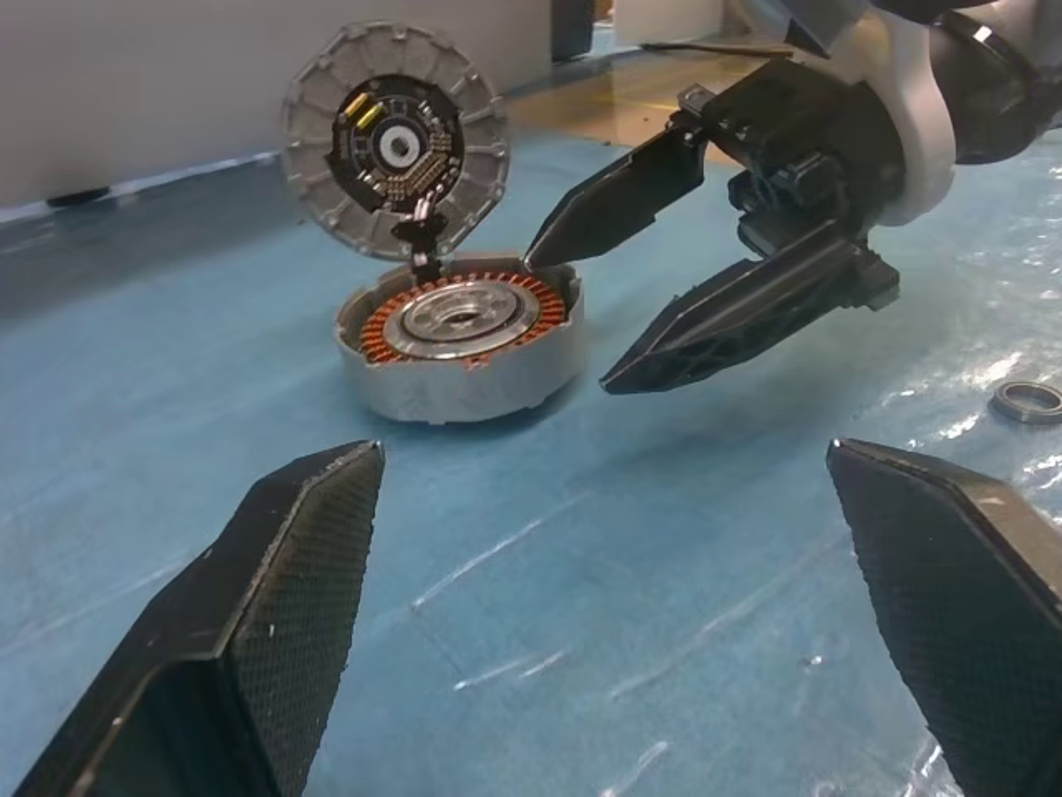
- the lid physical width: 0.087 metres
